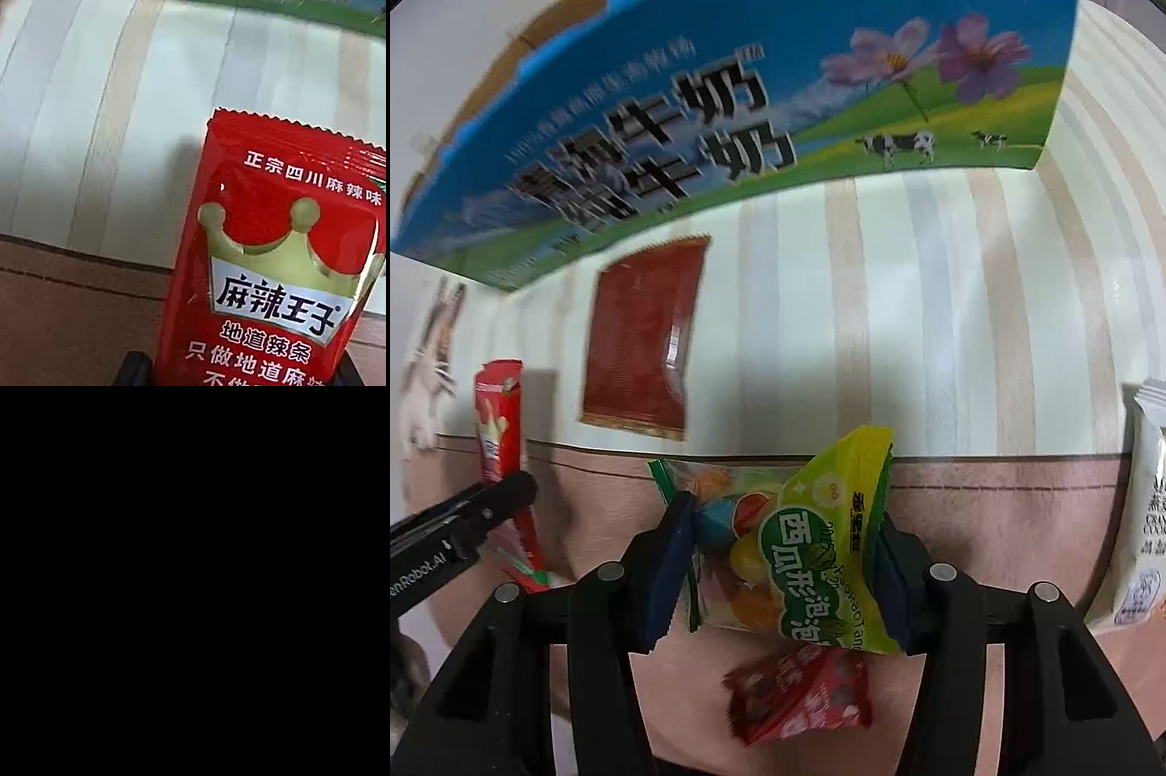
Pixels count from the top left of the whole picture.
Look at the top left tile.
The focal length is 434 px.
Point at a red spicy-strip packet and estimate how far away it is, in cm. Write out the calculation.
Position in the image: (276, 332)
Edges: (163, 317), (340, 359)
Apparent span = sqrt((340 - 163)^2 + (359 - 317)^2) = 182 px
Actual span: about 4.6 cm
Depth = focal length * actual span / apparent span = 434 * 4.6 / 182 = 11.0 cm
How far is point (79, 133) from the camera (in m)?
0.175
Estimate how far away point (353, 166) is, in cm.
10.0
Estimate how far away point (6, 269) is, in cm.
17.4
